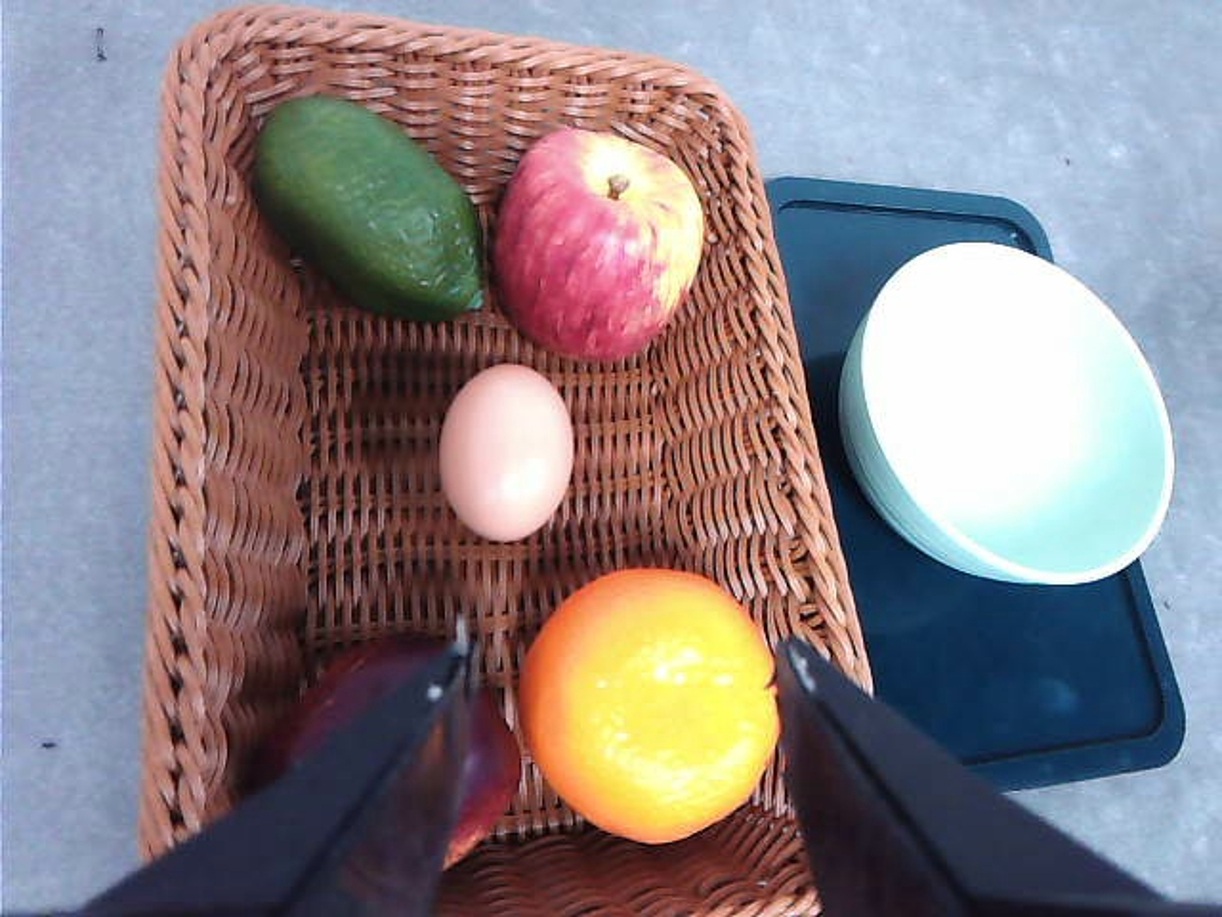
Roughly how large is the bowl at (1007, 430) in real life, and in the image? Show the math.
True span ≈ 14.2 cm
Edges: (854, 341), (1170, 499)
Span in the image = √((1170 − 854)² + (499 − 341)²) = 353 px
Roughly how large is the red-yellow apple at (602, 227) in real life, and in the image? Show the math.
True span ≈ 7.5 cm
Edges: (554, 350), (636, 144)
Span in the image = √((636 − 554)² + (350 − 144)²) = 222 px
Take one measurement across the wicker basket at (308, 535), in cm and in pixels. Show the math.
True span ≈ 20.2 cm
Edges: (155, 441), (785, 302)
Span in the image = √((785 − 155)² + (441 − 302)²) = 645 px
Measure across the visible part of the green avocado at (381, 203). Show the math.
True span ≈ 5.2 cm
Edges: (321, 270), (427, 153)
Span in the image = √((427 − 321)² + (270 − 153)²) = 158 px
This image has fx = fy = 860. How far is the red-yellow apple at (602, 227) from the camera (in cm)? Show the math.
Distance = focal length × true span ÷ span in the image = 860 × 7.5 ÷ 222 = 29.1 cm
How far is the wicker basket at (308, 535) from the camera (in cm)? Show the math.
Distance = focal length × true span ÷ span in the image = 860 × 20.2 ÷ 645 = 26.9 cm
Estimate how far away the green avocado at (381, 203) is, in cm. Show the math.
Distance = focal length × true span ÷ span in the image = 860 × 5.2 ÷ 158 = 28.3 cm
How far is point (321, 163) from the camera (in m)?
0.268
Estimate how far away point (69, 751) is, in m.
0.254
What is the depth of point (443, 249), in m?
0.283
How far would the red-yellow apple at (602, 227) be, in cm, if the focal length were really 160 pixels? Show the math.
Distance = focal length × true span ÷ span in the image = 160 × 7.5 ÷ 222 = 5.4 cm
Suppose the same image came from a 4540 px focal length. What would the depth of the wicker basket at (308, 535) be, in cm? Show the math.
Distance = focal length × true span ÷ span in the image = 4540 × 20.2 ÷ 645 = 142.2 cm
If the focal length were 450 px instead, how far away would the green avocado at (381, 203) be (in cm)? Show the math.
Distance = focal length × true span ÷ span in the image = 450 × 5.2 ÷ 158 = 14.8 cm
